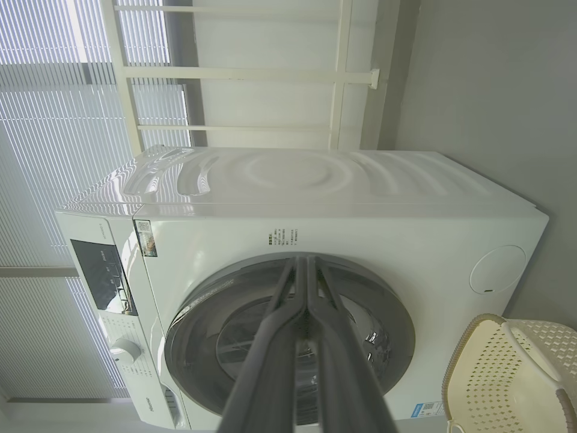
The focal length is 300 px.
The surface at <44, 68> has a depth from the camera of 1379 millimeters.
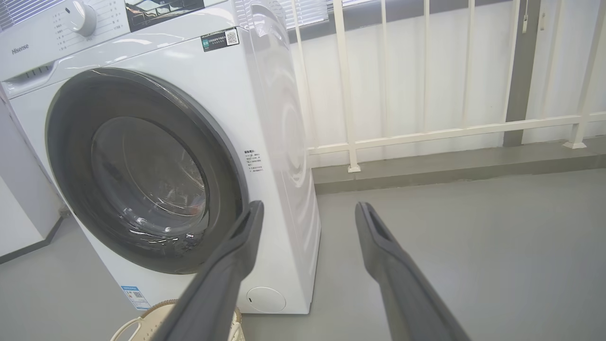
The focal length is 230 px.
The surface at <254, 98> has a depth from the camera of 416 millimeters.
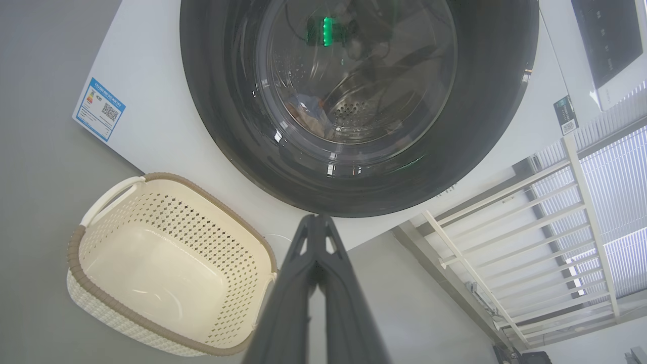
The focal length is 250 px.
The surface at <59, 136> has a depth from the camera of 438 millimeters.
